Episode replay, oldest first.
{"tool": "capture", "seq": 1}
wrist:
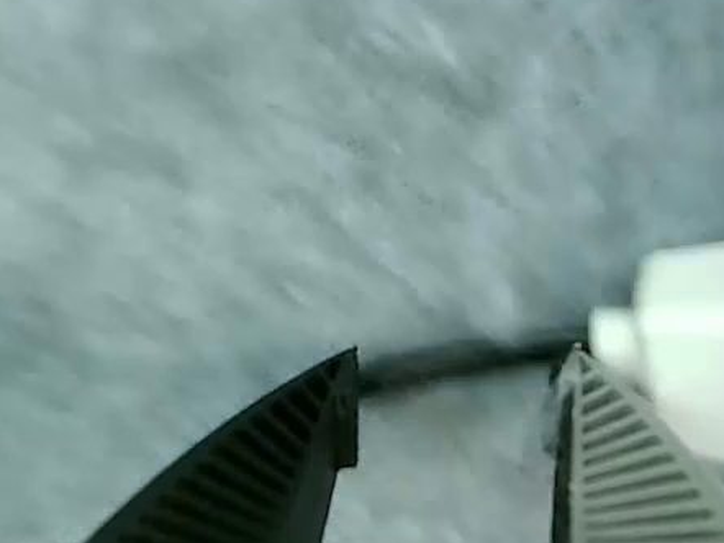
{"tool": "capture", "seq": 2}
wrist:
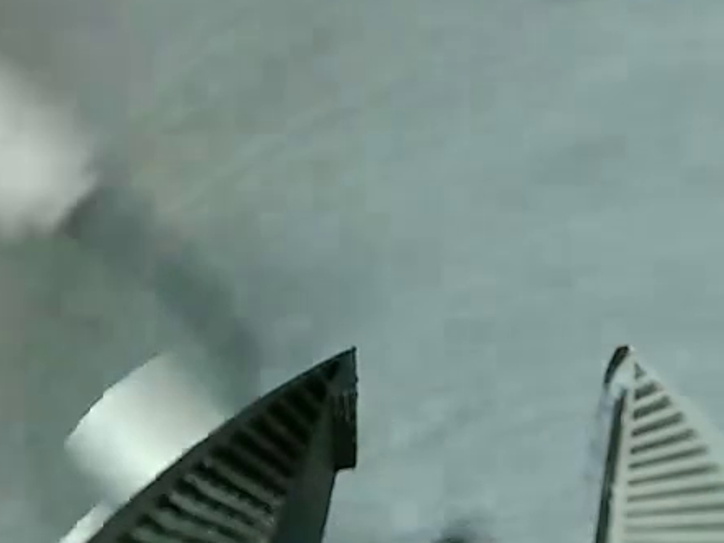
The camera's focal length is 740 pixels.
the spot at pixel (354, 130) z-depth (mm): 208
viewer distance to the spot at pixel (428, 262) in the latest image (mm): 209
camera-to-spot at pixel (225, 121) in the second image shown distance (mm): 221
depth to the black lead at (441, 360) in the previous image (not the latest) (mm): 118
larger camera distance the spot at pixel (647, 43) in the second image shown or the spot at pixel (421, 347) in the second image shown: spot at pixel (421, 347) in the second image shown
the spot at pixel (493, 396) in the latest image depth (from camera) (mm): 211
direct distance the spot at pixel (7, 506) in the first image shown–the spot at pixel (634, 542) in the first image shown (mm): 108
